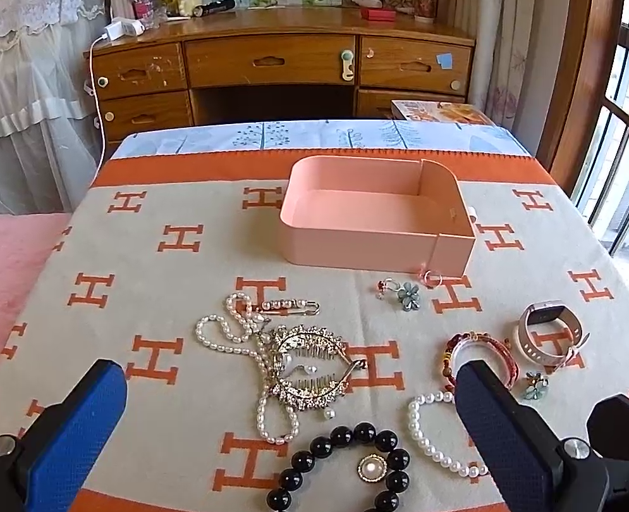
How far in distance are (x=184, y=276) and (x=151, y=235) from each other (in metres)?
0.082

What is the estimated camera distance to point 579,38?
2.100ft

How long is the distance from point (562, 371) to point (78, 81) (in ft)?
4.710

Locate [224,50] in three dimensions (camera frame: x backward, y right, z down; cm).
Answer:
(-97.0, -24.7, -57.9)

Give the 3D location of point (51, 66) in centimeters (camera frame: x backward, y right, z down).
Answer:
(-92.9, -83.2, -61.2)

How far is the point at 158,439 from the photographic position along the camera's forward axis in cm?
24.0

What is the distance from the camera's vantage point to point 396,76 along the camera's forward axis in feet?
3.315

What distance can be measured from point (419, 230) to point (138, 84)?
3.352 feet

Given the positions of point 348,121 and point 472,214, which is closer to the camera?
point 472,214

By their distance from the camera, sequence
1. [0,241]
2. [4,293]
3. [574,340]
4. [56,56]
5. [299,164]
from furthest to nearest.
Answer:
[56,56]
[0,241]
[4,293]
[299,164]
[574,340]

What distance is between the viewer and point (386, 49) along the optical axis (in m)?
0.956

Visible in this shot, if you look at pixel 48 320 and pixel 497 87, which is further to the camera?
pixel 497 87

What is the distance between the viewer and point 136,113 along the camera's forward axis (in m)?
1.091

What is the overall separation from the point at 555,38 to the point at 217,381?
3.417ft

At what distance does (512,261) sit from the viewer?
0.369 meters

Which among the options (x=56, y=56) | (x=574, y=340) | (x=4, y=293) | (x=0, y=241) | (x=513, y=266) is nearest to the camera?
(x=574, y=340)

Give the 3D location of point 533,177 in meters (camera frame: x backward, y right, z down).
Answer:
(-0.489, 0.316, -0.111)

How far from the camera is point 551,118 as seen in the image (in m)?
0.828

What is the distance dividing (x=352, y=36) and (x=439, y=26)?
31.6cm

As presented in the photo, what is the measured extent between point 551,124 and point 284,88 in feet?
2.686

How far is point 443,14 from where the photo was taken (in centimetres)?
109.5

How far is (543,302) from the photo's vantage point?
0.330m

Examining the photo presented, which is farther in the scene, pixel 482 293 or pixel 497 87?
pixel 497 87
